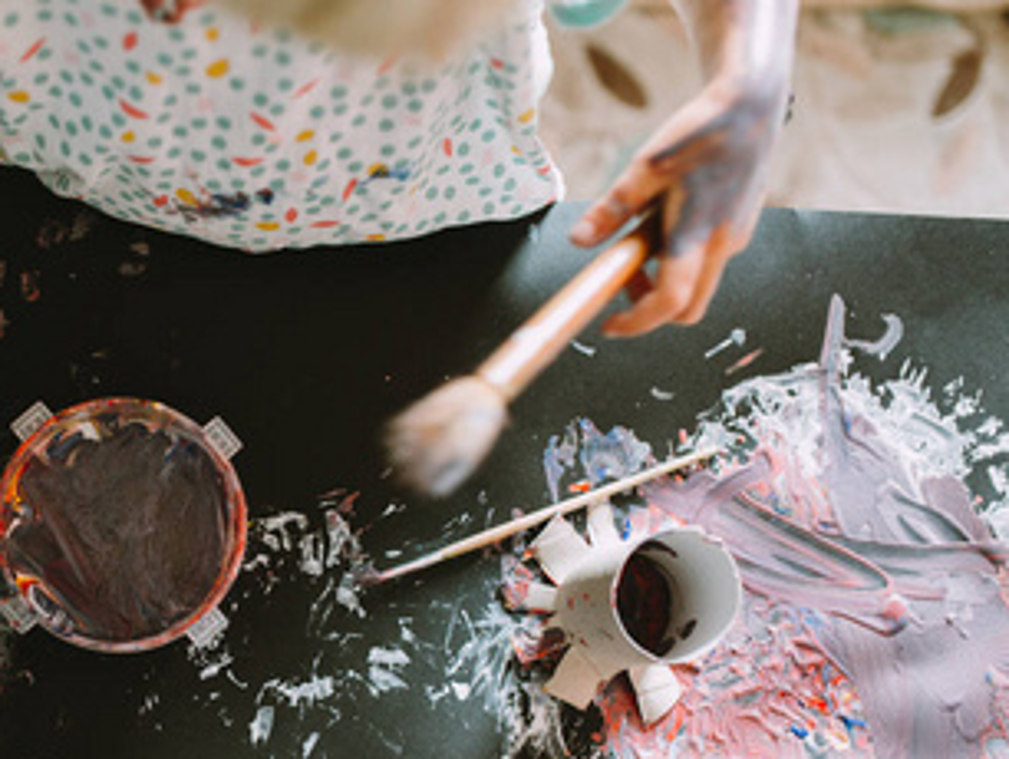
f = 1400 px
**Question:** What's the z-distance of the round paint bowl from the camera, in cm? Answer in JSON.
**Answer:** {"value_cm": 62.9}

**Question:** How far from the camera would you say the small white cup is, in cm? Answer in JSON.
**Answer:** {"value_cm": 62.1}

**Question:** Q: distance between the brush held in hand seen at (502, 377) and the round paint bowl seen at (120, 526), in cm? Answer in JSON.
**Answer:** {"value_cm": 18.3}

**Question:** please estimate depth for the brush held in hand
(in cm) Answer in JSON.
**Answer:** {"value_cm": 61.7}

